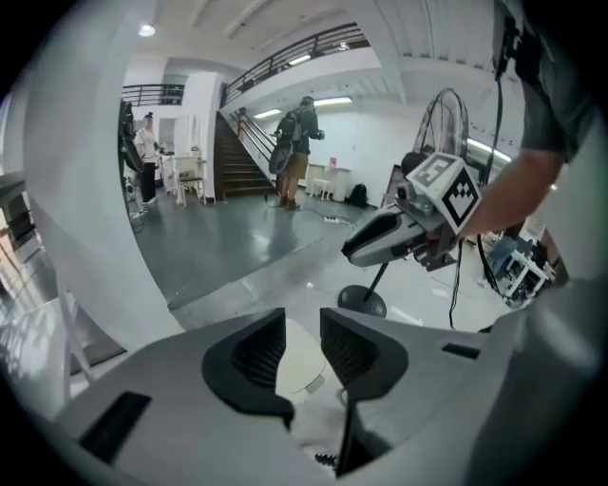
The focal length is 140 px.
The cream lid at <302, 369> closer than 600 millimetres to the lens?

Yes

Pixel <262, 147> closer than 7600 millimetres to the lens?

Yes

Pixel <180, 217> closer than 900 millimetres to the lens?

No

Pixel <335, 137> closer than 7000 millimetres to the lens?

Yes

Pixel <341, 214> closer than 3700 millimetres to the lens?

Yes

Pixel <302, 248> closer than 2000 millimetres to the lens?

Yes

